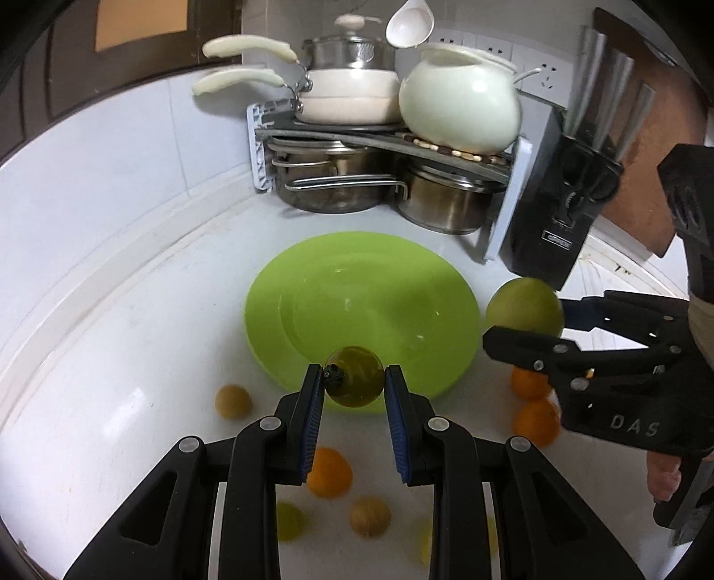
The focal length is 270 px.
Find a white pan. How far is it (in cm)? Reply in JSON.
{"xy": [348, 96], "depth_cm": 28.6}
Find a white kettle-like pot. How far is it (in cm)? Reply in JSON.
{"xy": [460, 107], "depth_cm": 21.7}
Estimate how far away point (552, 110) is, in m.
0.213
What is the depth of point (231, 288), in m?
0.284
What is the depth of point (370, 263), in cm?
31.1
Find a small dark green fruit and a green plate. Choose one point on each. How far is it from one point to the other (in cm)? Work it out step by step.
Small dark green fruit: at (355, 377), depth ≈ 11.1 cm
Green plate: at (313, 286), depth ≈ 28.2 cm
Gap across the image ≈ 6.5 cm
Depth gap = 28.2 - 11.1 = 17.1 cm
Distance = √(gap across the image² + depth gap²) = √(6.5² + 17.1²) = 18.3 cm
